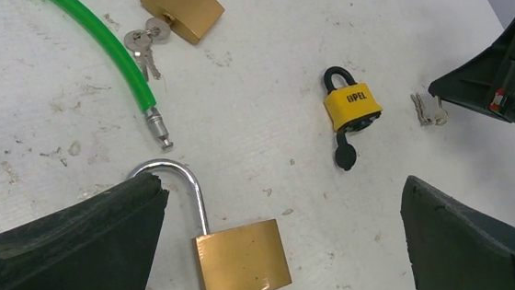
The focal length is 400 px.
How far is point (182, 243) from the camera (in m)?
0.283
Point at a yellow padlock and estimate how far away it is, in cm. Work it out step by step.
Location: (353, 109)
Endpoints: (332, 120), (380, 110)
Apparent size = √((380 − 332)² + (120 − 110)²) = 49 px
Physical size ≈ 4.8 cm
Distance = focal length × physical size ÷ apparent size = 400 × 4.8 ÷ 49 = 39.2 cm
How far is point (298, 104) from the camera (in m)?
0.376
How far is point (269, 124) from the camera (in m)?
0.352
